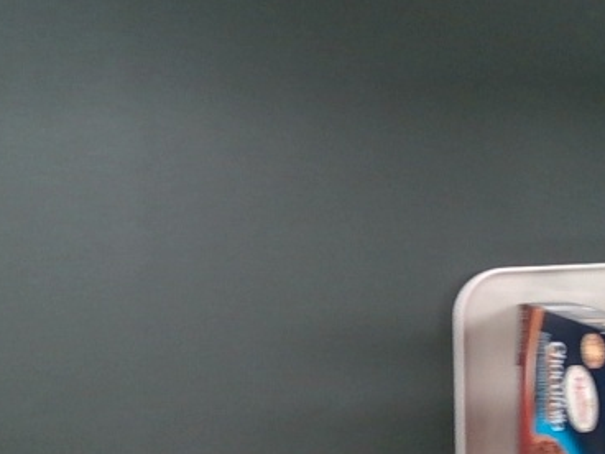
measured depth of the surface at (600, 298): 46 centimeters
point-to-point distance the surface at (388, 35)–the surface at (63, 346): 32 centimeters
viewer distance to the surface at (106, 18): 47 centimeters
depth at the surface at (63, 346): 46 centimeters
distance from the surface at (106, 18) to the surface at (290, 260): 21 centimeters
